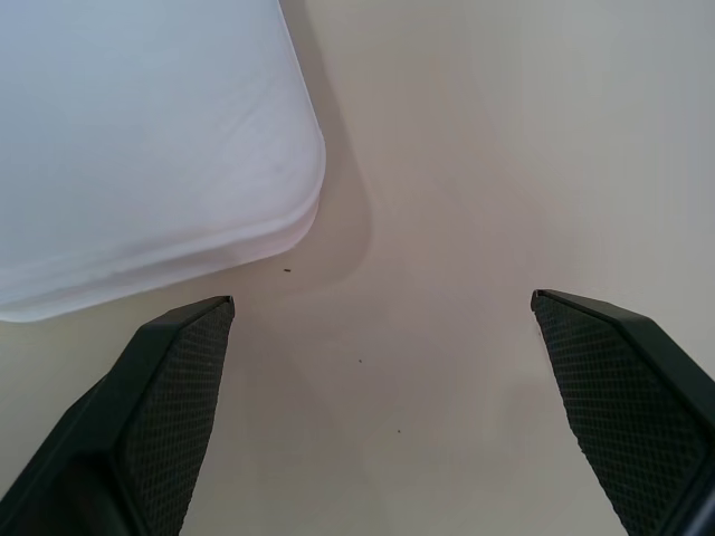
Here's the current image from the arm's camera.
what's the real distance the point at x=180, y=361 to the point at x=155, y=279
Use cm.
about 3.6 cm
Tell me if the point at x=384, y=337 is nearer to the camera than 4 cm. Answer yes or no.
no
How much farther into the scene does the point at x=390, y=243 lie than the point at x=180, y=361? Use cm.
about 5.0 cm
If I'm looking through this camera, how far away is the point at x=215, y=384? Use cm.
about 8.9 cm
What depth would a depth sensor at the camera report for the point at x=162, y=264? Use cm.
about 9.5 cm
